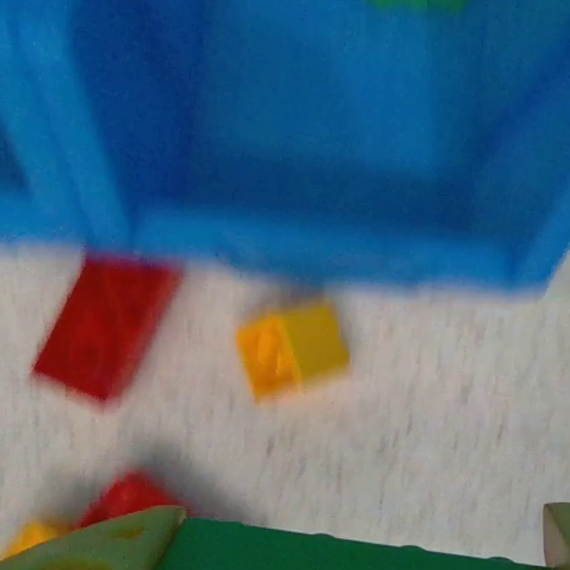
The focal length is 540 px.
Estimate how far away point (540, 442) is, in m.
0.242
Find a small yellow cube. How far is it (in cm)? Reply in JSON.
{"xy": [294, 345], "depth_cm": 20.6}
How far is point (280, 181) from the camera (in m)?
0.235
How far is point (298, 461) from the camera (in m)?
0.232
